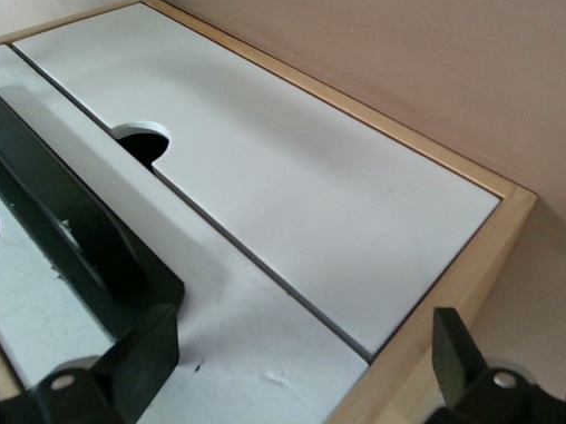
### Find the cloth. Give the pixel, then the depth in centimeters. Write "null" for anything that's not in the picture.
null

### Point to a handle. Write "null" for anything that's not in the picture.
(69, 225)

